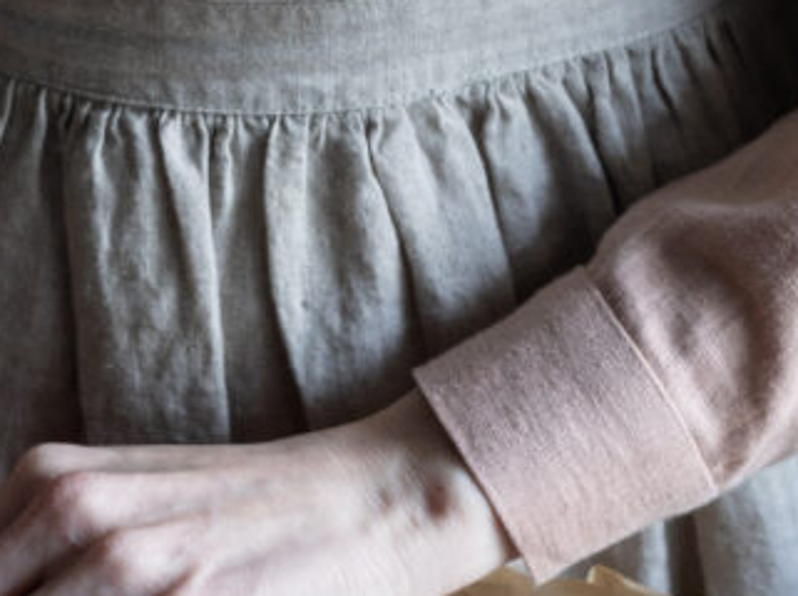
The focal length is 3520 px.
How wide is the shirt sleeve cuff at pixel (565, 425) where the fingers would close on it? Tell me briefly. Roughly 8.0 centimetres.
At what distance from the camera does the shirt sleeve cuff at pixel (565, 425) appear? Tell me briefly. About 113.4 centimetres.
